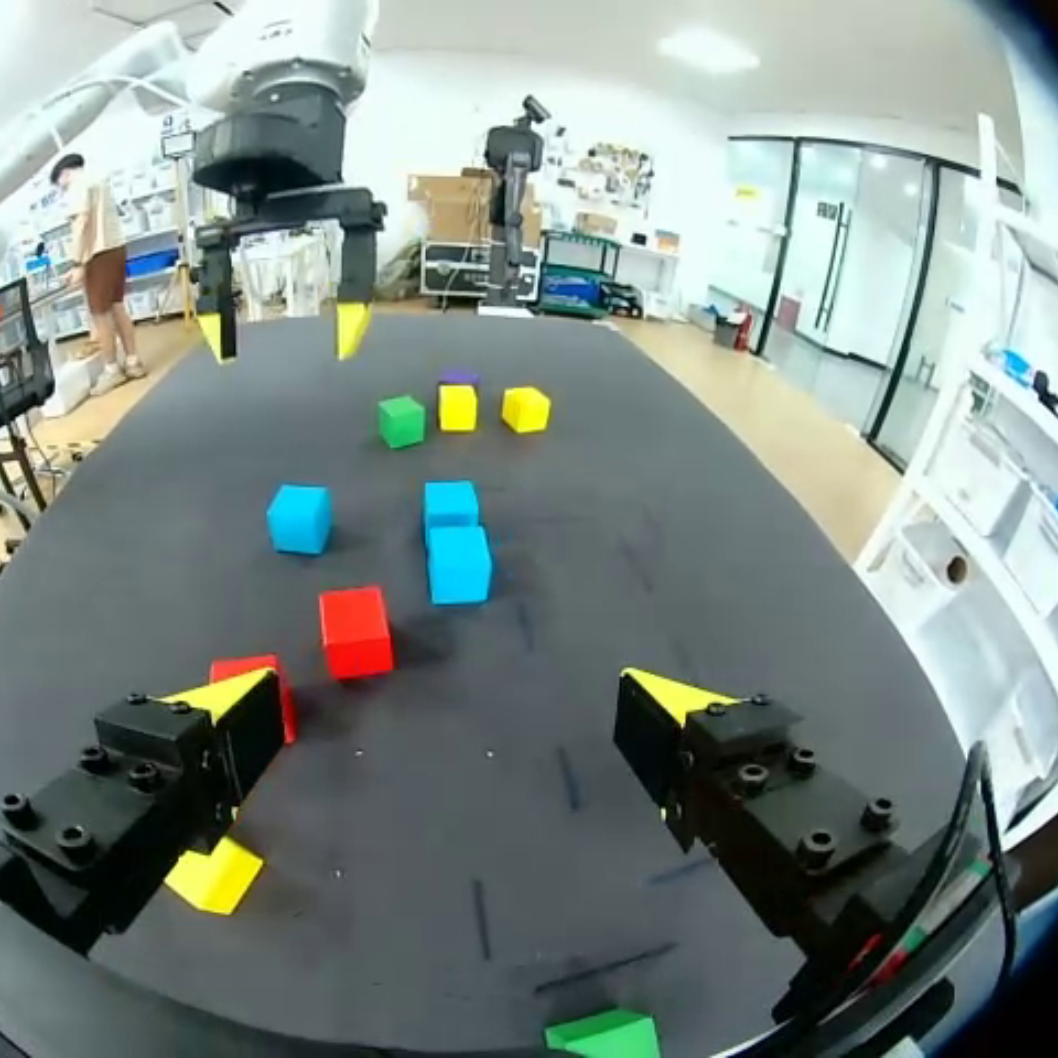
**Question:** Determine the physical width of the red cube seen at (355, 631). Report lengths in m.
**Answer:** About 0.029 m.

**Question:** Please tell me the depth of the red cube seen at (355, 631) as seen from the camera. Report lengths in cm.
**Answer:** About 19.6 cm.

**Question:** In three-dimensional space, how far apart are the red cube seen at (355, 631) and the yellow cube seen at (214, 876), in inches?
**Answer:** About 4.8 in.

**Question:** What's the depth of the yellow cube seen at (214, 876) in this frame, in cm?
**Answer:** About 10.2 cm.

